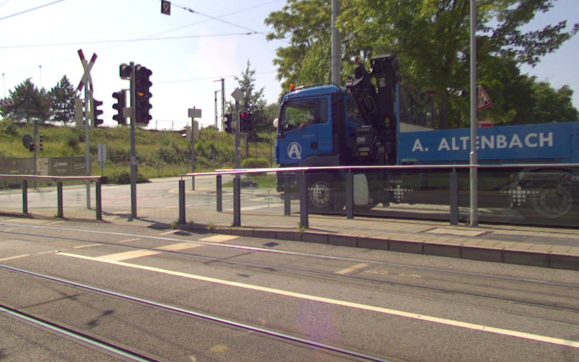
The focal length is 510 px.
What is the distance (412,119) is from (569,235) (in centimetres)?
441

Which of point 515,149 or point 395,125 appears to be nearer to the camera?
point 515,149

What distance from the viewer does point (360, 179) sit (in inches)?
455

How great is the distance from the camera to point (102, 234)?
10.1 m

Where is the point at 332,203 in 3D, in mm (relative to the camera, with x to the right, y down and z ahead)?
(950, 492, 12026)

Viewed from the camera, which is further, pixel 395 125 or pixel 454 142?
pixel 395 125

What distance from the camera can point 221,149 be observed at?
227ft

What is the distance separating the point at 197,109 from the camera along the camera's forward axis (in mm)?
22667

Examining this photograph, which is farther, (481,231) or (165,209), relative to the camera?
(165,209)

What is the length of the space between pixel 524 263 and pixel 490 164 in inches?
149

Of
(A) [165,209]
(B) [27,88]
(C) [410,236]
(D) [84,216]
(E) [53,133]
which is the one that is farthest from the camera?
(B) [27,88]

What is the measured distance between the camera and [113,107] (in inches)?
468

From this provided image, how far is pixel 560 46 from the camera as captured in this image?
43.5 feet

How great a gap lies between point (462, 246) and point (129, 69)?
8136 mm

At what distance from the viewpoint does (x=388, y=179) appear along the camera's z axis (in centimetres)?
1143

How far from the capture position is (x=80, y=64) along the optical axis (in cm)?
1356

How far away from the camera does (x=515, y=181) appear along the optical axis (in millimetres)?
10141

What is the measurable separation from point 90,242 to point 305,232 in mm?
3950

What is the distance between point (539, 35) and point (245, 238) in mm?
9647

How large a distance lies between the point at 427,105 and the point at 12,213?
11.6m

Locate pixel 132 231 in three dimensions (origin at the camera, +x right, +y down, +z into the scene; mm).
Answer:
(-3281, 1038, 10318)

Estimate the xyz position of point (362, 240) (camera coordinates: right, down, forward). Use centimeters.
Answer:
(107, 87, 804)

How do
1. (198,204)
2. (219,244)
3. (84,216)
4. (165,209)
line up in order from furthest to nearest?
(198,204)
(165,209)
(84,216)
(219,244)
